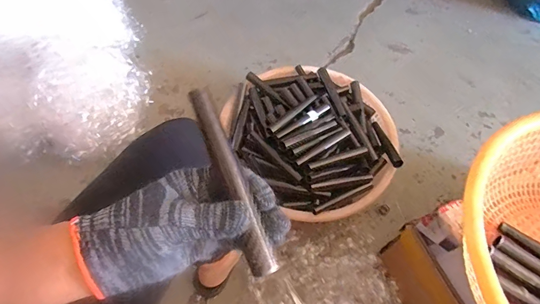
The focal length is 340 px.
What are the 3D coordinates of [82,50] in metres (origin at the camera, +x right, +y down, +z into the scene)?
(-0.417, -0.225, 0.765)

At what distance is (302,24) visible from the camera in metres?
1.159

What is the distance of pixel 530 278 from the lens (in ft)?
1.493

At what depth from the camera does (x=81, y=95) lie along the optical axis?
0.749m

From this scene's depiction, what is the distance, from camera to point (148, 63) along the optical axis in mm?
1044

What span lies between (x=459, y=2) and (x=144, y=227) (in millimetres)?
1352

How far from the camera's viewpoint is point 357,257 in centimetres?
73.9

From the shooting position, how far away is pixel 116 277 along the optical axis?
24.7cm

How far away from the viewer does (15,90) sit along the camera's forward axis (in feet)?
2.532

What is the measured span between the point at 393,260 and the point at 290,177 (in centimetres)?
34.4

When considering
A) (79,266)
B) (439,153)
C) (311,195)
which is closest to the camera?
(79,266)

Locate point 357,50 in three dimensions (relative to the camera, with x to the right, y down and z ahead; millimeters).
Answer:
(278, -322, 1096)

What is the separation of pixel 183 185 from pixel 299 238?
54.6 cm

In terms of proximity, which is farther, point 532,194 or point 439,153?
point 439,153

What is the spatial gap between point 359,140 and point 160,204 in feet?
1.953

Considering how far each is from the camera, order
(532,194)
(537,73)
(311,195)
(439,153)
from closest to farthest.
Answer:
1. (532,194)
2. (311,195)
3. (439,153)
4. (537,73)

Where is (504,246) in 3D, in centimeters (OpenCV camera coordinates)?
(32.0, 12.9, 46.9)

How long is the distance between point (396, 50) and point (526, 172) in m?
0.679

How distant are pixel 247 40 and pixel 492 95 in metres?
0.776

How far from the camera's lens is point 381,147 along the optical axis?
781 mm

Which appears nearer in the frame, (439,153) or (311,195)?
(311,195)

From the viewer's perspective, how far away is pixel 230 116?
79.5 centimetres
